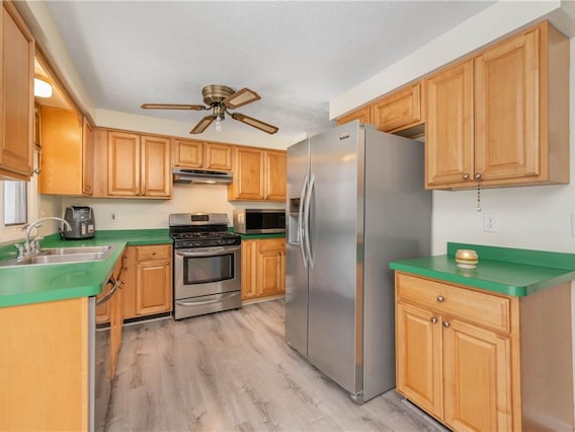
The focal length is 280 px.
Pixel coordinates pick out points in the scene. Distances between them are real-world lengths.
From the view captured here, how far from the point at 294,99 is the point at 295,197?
1.09 metres

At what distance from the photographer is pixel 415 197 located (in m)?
2.09

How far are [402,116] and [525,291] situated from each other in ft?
4.56

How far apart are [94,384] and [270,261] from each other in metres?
2.72

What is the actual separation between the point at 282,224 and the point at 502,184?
2798 millimetres

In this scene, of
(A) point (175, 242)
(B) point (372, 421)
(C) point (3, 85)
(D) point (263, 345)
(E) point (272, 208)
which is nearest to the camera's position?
(C) point (3, 85)

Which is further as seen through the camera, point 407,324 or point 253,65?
point 253,65

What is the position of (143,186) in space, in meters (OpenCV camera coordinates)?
(-1.72, -0.36, 3.31)

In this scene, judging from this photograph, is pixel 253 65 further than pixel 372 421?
Yes

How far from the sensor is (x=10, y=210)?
2040mm

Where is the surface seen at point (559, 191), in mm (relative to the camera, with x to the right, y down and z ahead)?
(1486, -136, 1574)

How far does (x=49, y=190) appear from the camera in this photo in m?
2.48

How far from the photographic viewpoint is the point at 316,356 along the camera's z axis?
2162mm

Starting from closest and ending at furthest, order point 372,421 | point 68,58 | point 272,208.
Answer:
point 372,421, point 68,58, point 272,208

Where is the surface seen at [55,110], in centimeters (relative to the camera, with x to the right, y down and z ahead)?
(-208, -95, 247)

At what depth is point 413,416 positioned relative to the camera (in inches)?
67.0

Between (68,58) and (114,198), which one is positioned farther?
(114,198)

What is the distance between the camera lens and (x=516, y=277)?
4.50 feet

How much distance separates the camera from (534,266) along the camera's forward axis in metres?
1.63

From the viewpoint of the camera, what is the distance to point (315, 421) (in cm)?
166

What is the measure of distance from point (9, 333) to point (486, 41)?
8.61 ft

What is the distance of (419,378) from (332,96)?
94.4 inches

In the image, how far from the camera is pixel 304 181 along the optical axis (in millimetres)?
2277
